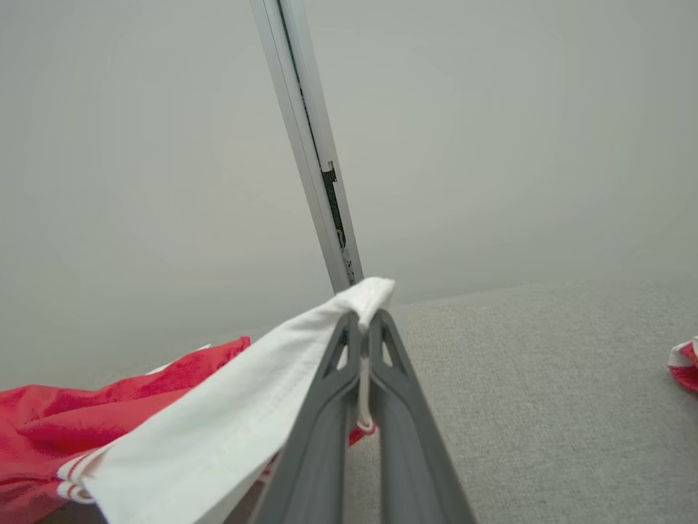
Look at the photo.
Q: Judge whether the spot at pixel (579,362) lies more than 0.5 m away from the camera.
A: No.
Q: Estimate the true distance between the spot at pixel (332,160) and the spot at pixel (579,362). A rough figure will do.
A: ~49 cm.
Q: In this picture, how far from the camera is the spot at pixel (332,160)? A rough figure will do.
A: ~63 cm.
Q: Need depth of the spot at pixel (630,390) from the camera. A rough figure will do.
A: ~23 cm.
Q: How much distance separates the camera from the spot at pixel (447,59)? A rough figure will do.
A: ~57 cm.
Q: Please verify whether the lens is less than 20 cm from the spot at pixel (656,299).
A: No.
